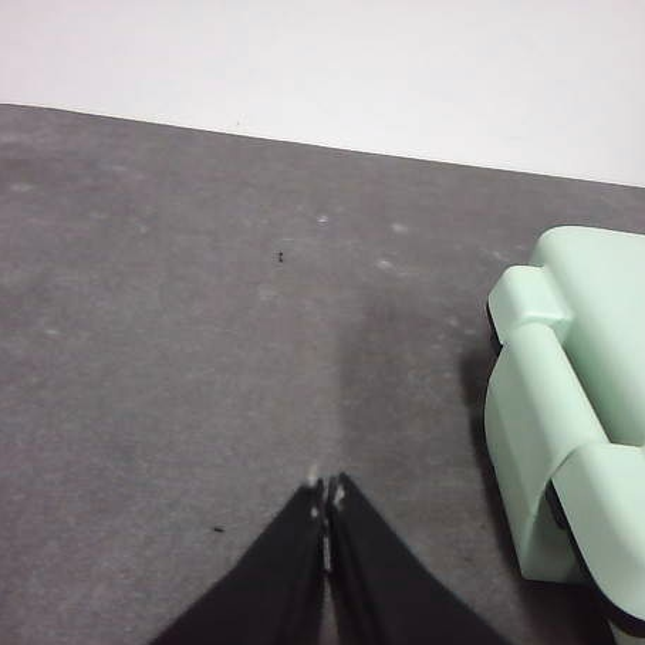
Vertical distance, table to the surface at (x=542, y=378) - 2.8 inches
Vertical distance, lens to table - 8.1 inches
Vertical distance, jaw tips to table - 4.5 inches
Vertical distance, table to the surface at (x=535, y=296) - 3.1 inches
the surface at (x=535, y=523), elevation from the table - 1.4 inches
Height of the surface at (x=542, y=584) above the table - 0.0 inches
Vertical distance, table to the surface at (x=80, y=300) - 0.0 inches
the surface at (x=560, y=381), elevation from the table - 2.9 inches
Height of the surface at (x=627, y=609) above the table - 2.4 inches
